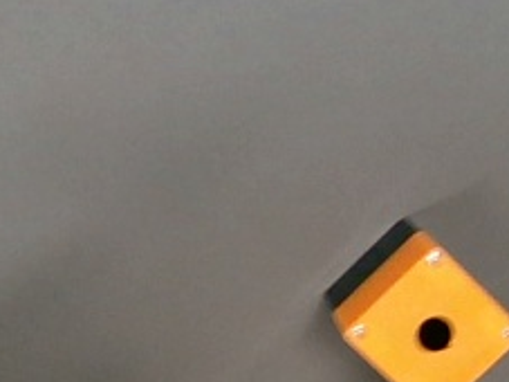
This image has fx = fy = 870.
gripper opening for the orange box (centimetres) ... 10
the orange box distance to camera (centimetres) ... 48
